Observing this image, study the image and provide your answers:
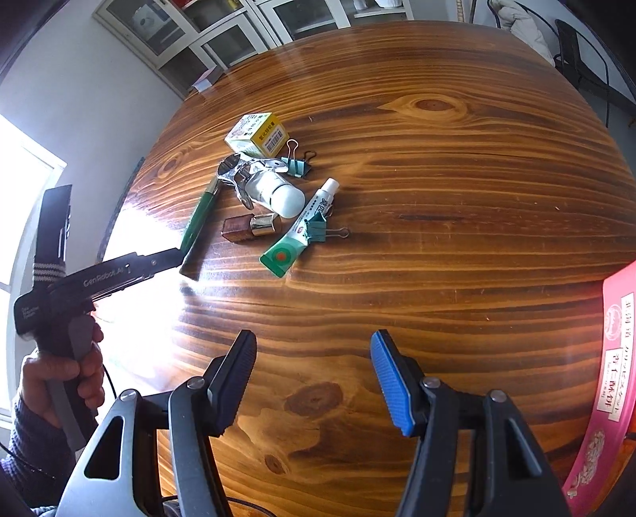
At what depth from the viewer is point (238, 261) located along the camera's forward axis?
0.740ft

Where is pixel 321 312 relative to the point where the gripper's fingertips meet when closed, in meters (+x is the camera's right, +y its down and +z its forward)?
(0.006, -0.007, 0.049)

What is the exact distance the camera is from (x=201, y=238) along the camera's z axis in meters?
0.259

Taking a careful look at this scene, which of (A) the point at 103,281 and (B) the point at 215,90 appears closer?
(A) the point at 103,281

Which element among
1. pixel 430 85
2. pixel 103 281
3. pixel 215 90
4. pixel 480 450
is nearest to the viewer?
pixel 480 450

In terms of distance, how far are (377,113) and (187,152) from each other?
1.089 ft

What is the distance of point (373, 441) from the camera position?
134 mm

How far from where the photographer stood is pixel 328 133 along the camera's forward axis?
0.237m

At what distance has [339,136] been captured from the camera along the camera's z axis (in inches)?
9.06

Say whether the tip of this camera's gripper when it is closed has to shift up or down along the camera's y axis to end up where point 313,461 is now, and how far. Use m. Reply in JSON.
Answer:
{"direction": "down", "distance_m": 0.103}

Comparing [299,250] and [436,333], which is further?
[299,250]

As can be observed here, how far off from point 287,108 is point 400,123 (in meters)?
0.167

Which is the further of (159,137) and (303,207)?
(159,137)

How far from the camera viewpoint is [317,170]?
0.737ft

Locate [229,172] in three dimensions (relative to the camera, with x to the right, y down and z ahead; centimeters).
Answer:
(-8.9, -10.8, 23.7)

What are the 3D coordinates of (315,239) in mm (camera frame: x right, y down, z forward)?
(2, -27, 196)

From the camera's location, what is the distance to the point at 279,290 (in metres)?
0.198

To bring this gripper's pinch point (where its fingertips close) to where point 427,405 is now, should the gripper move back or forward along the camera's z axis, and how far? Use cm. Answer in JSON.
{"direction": "back", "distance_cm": 6.1}

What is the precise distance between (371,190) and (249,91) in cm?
36.7

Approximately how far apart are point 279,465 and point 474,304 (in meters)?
0.190

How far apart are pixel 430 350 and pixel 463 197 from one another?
0.121 meters

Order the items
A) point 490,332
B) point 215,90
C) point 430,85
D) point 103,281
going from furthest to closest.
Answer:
1. point 215,90
2. point 430,85
3. point 103,281
4. point 490,332

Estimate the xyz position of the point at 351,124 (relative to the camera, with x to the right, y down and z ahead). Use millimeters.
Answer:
(44, -163, 230)

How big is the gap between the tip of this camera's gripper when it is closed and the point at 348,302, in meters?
0.053

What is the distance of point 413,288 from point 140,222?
438mm

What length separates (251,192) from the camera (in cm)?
22.2

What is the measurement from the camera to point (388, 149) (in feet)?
0.662
